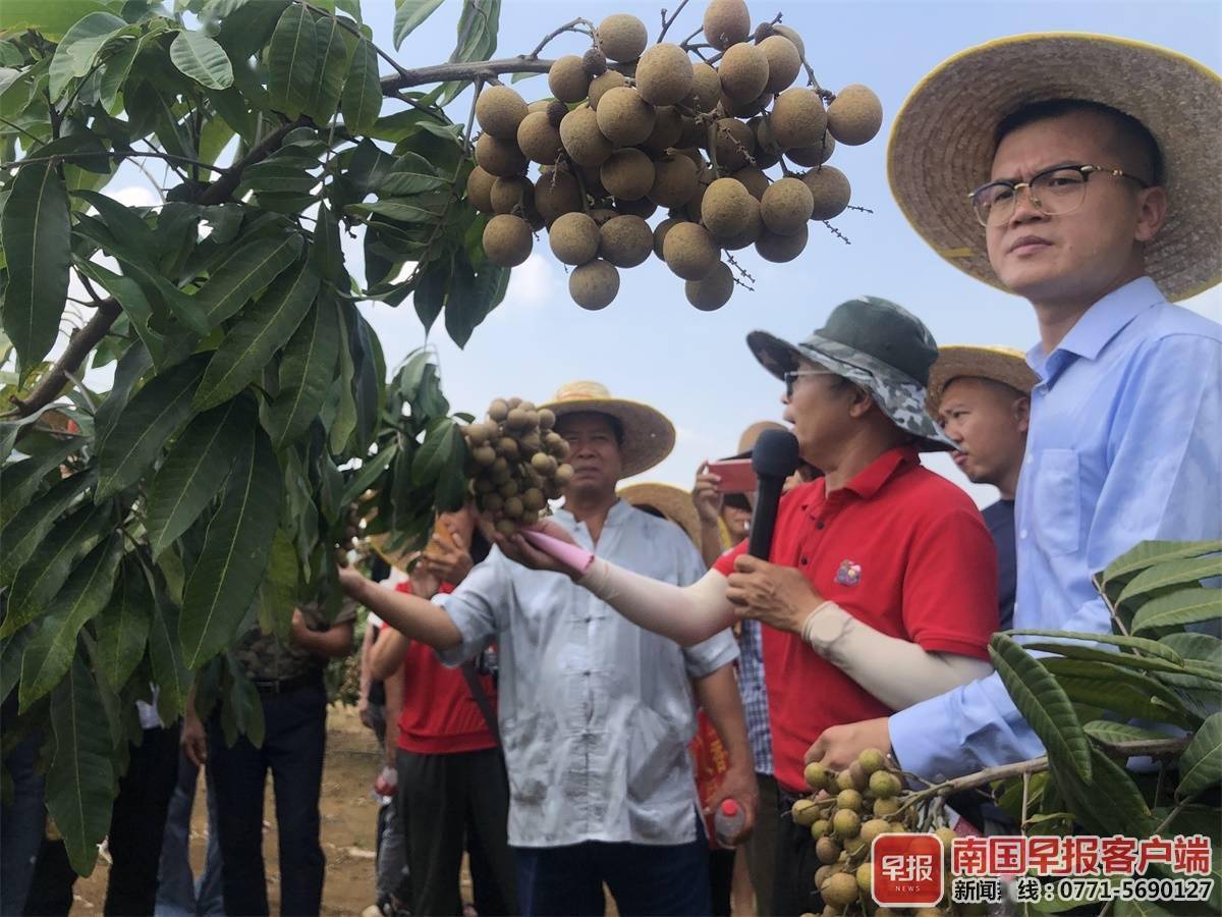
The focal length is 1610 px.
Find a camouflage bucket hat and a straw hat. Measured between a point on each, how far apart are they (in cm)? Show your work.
Camouflage bucket hat: pixel (869, 360), depth ~ 236.6 cm
Straw hat: pixel (629, 417), depth ~ 335.7 cm
Gap in the image plane ~ 34.5 cm
Depth gap = 335.7 - 236.6 = 99.1 cm
Distance = sqrt(gap in the image plane**2 + depth gap**2) = sqrt(34.5**2 + 99.1**2) = 104.9 cm
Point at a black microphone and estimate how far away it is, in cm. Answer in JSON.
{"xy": [770, 484], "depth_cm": 235.4}
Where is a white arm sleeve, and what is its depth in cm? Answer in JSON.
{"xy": [887, 658], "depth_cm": 211.8}
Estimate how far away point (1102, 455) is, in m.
1.859
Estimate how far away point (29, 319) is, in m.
1.703
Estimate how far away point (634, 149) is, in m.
1.701
